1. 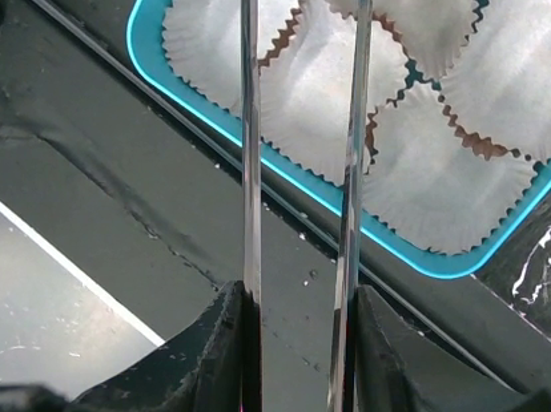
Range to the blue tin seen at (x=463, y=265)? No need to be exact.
Approx. 218 mm.
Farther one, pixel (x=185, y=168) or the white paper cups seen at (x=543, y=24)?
Pixel (x=185, y=168).
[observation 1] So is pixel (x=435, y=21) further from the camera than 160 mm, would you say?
Yes.
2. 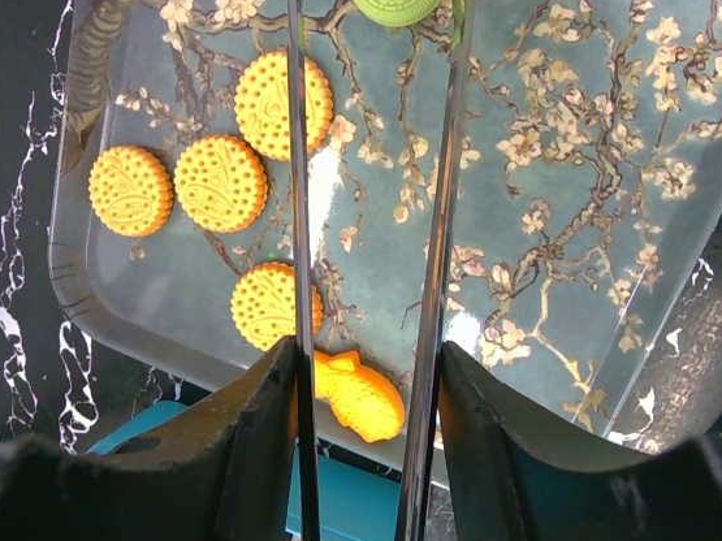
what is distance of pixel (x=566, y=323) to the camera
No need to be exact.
Approx. 236 mm.
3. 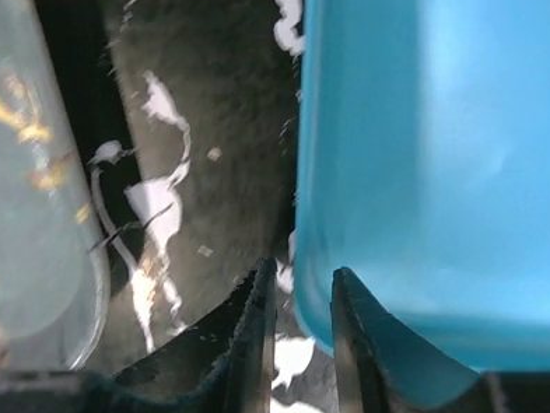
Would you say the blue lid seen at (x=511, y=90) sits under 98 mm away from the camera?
No.
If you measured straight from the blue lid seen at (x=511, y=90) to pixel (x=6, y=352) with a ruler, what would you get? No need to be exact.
Approx. 161 mm.
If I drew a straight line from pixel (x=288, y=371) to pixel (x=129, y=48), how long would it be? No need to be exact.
Approx. 107 mm.
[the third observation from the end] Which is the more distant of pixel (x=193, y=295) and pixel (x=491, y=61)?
Pixel (x=193, y=295).
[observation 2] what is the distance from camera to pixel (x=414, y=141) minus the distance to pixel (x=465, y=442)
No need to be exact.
Approx. 135 mm.
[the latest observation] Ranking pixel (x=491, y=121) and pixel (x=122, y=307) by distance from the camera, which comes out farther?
Pixel (x=122, y=307).
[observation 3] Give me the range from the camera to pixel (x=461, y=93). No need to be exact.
Approx. 137 mm.
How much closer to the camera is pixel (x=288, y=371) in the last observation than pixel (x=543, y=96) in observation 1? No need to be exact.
40 mm.
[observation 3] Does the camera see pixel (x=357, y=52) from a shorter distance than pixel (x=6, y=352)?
Yes.
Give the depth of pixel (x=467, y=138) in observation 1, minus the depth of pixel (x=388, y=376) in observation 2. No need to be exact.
-40 mm.
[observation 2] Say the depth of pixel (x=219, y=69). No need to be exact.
Approx. 253 mm.
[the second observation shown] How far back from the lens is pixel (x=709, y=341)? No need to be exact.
Approx. 225 mm.
